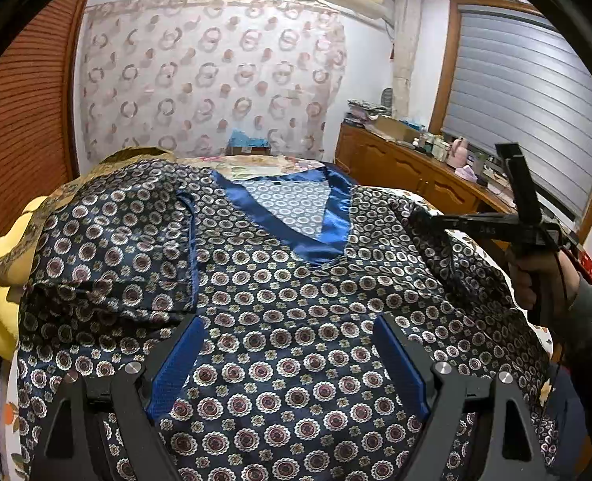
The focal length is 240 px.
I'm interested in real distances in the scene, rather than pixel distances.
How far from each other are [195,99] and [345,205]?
184.0cm

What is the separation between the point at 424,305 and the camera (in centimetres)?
22.2

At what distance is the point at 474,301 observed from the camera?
230 mm

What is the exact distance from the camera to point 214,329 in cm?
17.0

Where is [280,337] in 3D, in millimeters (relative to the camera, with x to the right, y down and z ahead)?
(-11, 73, 174)

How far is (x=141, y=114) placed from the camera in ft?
4.841

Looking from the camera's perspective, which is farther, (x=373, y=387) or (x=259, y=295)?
(x=259, y=295)

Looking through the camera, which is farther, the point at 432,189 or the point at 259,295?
the point at 432,189

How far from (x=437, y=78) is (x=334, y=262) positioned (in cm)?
218.2

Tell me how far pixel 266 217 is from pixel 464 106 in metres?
2.026

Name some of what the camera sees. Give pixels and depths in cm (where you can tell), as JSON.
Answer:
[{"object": "bright blue V-neck band", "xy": [333, 226]}, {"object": "wooden cabinet", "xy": [405, 167], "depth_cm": 156.4}, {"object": "ribbed wooden door", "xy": [20, 120]}]

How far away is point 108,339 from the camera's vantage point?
132mm

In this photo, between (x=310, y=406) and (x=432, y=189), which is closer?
(x=310, y=406)

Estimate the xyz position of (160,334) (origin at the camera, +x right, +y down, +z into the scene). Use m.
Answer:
(-0.101, 0.069, 0.152)

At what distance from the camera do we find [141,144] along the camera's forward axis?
1.602m

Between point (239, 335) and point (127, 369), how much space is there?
0.375 ft

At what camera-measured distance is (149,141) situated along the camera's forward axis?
1622mm

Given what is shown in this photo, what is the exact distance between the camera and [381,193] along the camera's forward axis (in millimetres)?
461
